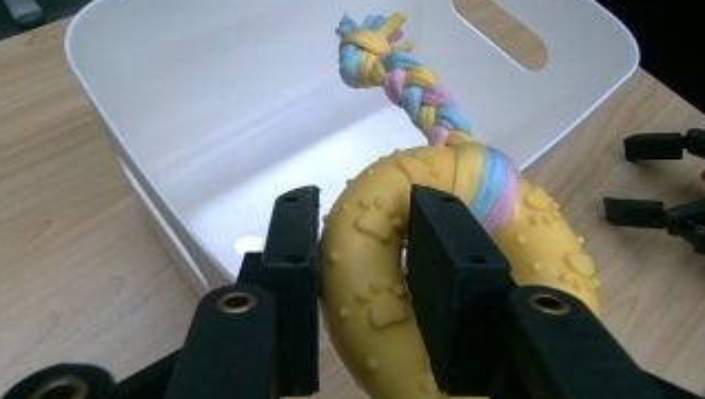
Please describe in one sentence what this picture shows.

A black gripper is positioned around a yellow ring with raised paw prints and a braided pastel tail, in front of a white bin on a wooden surface.

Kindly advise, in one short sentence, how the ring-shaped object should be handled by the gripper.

Grip the ring firmly across one side of its thick body, keeping the braided tail clear of the jaws.

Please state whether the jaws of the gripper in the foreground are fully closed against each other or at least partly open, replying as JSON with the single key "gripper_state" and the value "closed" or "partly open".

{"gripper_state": "partly open"}

Report the depth value at the spot at (x=519, y=25). In millimetres, please.

506

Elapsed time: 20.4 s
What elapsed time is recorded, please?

20.4 s

depth from camera for the white bin at (x=189, y=100)
In millimetres, please.

296

